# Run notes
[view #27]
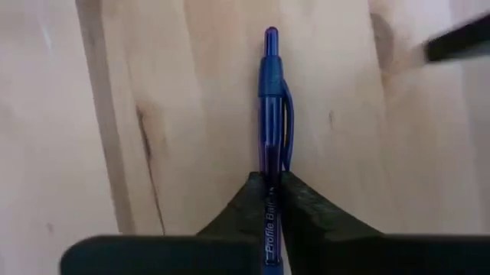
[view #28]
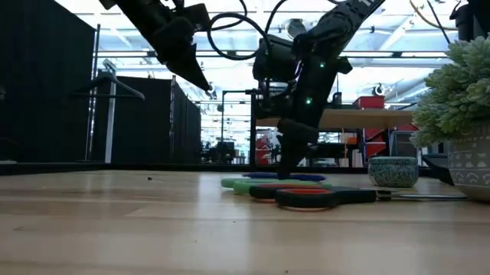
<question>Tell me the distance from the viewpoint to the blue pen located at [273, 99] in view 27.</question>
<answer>10.2 cm</answer>
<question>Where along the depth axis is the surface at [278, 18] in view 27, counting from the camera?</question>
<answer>11.2 cm</answer>
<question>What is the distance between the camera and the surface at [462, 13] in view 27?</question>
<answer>12.4 cm</answer>
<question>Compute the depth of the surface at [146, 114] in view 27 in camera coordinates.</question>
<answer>10.4 cm</answer>
